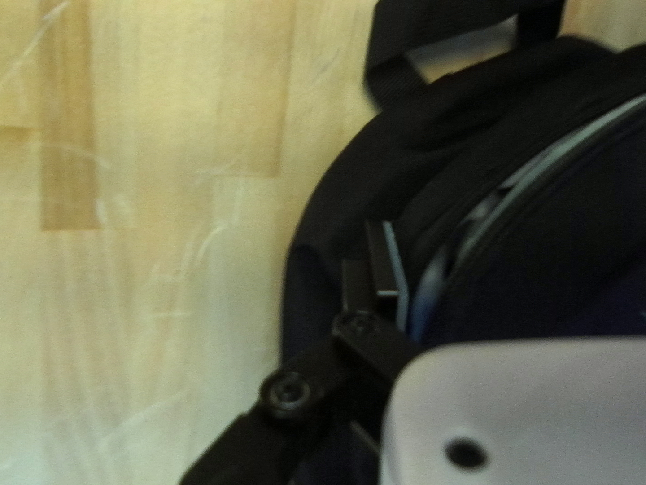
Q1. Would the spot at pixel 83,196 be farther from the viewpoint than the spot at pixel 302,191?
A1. No.

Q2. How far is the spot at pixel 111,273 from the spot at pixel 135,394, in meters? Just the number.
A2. 0.051

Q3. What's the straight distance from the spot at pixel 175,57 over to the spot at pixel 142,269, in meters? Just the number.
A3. 0.077

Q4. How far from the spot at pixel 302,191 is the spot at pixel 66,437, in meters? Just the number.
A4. 0.130

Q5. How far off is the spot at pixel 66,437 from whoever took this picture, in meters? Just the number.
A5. 0.177

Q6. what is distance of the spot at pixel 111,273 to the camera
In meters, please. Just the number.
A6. 0.171

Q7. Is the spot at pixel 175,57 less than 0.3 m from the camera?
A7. Yes.

